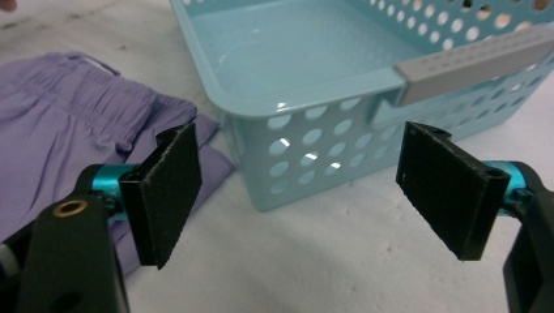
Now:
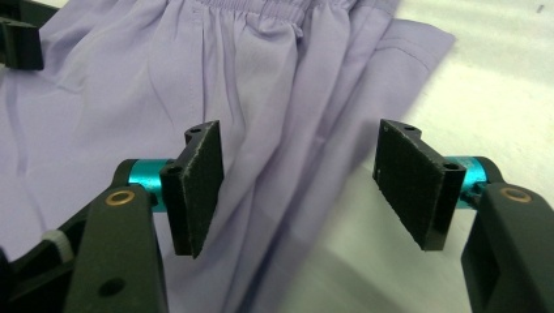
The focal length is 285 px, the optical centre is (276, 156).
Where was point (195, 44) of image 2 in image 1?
[46, 142]
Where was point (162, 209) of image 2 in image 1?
on the gripper
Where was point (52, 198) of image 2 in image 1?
out of view
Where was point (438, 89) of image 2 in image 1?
[218, 199]
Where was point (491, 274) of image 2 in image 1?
on the gripper
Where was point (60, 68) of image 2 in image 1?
out of view
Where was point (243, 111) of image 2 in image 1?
hidden
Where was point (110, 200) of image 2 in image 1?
on the gripper
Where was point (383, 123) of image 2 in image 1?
on the gripper
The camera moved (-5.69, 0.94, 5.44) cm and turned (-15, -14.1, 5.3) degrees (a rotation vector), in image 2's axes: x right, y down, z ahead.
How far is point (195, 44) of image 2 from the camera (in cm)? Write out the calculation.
Match in image 1: (46, 142)
Lens distortion: small
With the camera's turn undone = (46, 142) rotated by (15, 14.1, -5.3) degrees = (135, 89)
Parallax in x = 135 - 195 = -60 px
Pixels from centre = 135 - 276 = -141 px
Depth = (focal length * move right - pixels from centre * move ahead) / parallax = (285 * (-5.69) - (-141) * 5.44) / (-60) = (-1621.65 - (-767.04)) / (-60) = -854.61 / (-60) = 14.2 cm
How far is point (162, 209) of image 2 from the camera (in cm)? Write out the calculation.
Match in image 1: it moves with the camera, so can't triangulate
Depth ≈ 7.2 cm
